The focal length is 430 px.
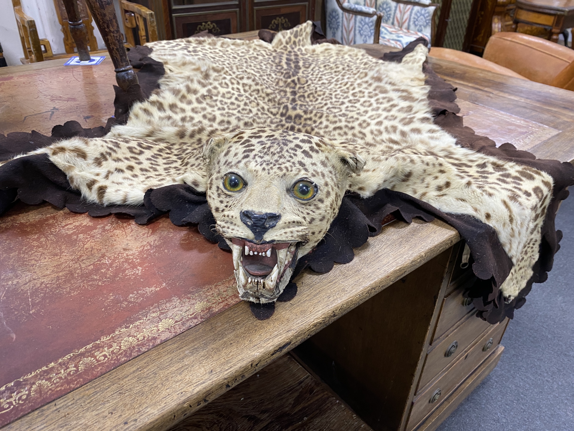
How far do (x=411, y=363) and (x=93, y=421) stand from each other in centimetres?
81

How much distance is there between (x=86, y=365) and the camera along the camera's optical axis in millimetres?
539

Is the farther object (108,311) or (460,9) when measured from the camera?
(460,9)

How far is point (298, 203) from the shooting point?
649 mm

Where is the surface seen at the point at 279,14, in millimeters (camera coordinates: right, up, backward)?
(-50, 1376, -2918)

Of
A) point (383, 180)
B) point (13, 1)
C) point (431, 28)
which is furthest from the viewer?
point (431, 28)

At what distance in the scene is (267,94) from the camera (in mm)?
1129

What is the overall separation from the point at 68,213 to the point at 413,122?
0.78m

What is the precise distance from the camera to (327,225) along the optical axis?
0.69m

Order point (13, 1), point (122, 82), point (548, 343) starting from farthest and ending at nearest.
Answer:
point (13, 1) → point (548, 343) → point (122, 82)

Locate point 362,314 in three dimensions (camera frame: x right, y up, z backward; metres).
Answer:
(0.21, -0.27, -1.16)

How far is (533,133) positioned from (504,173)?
39 centimetres

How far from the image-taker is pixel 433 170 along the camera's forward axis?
33.0 inches

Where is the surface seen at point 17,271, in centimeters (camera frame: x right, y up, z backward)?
(-43, -9, -68)

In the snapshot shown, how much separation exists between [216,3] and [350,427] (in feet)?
7.89

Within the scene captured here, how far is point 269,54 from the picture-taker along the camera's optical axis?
1.30 meters

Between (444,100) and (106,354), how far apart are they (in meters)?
1.00

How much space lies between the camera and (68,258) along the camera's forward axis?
2.34 ft

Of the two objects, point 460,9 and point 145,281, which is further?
point 460,9

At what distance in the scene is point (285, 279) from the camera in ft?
2.10

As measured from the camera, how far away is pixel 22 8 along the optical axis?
216cm

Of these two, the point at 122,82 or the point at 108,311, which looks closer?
the point at 108,311

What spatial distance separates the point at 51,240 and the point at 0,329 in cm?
20
